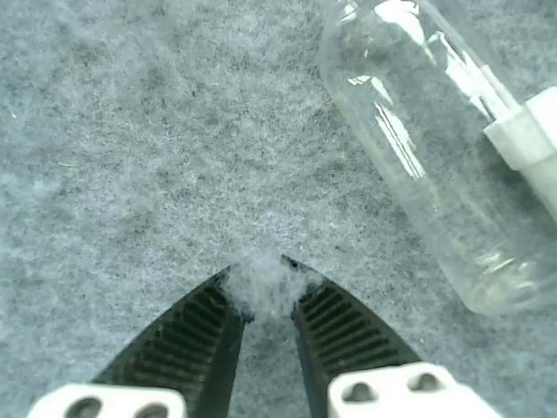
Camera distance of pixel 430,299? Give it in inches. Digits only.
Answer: 5.3
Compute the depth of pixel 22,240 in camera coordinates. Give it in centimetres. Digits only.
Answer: 13.9
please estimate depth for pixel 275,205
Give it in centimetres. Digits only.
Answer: 13.9
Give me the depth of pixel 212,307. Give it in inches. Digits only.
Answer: 4.3
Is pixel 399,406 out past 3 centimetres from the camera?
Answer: Yes
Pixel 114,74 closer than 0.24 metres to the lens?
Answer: Yes
